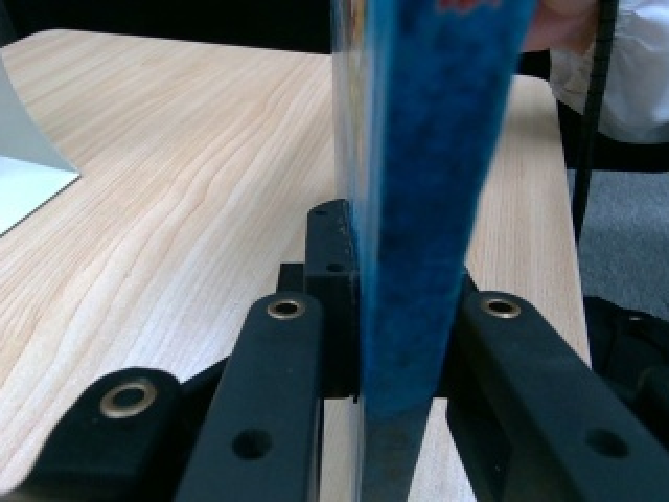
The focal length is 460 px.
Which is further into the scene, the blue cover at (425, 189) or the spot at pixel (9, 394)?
My answer is the spot at pixel (9, 394).
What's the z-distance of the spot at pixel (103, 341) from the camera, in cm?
That's 21.4 cm.
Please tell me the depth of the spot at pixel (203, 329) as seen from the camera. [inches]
It's 8.6 in away.
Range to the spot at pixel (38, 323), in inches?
The camera is 8.8 in from the spot at pixel (38, 323).
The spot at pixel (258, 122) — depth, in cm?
It's roughly 37.7 cm from the lens.
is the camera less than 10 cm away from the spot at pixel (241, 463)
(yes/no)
Yes
